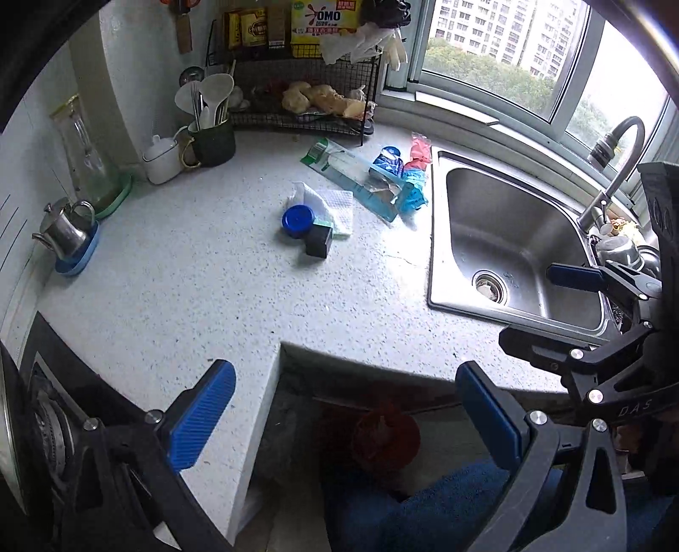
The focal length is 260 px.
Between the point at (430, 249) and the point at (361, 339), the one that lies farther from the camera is the point at (430, 249).
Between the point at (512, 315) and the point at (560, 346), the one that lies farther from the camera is the point at (512, 315).
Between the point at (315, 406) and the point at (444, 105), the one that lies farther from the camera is the point at (315, 406).
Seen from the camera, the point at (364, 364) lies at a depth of 10.4 inches.
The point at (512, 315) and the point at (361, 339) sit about 8.3 inches from each other.
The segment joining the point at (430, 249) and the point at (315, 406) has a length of 29.5 inches.
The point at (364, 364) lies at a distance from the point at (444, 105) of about 23.6 inches.
